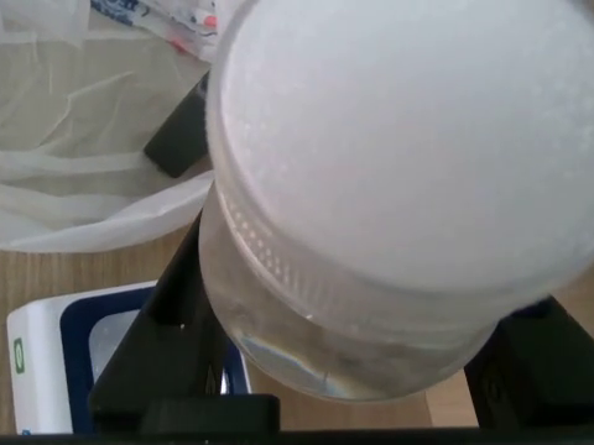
Q: Estimate depth: the scanner located at column 63, row 359. A rough figure will do. Say it as you would aloud.
A: eight inches
Q: So how far is the bag located at column 37, row 136 from the scanner located at column 63, row 359? A rough figure will do. Say it as you would aloud.
A: six inches
Q: Which has the larger distance to the camera, the bag located at column 37, row 136 or pixel column 170, row 56?
A: pixel column 170, row 56
Q: Roughly how far is pixel column 156, row 224 from pixel column 170, row 56 in the actual scene? A rough figure will do. Say it as you would aloud.
A: seven inches
Q: Let me check the distance from pixel column 149, row 239 to pixel column 6, row 265. A rough figure will do. Say it as you would aloud.
A: three inches
